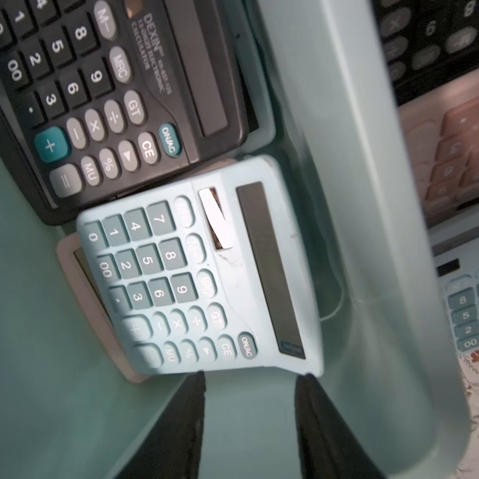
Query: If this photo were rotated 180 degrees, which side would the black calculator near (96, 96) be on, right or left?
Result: right
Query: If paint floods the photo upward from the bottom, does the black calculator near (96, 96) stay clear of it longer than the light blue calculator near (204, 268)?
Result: yes
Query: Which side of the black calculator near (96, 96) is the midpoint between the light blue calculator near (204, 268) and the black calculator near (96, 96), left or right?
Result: right
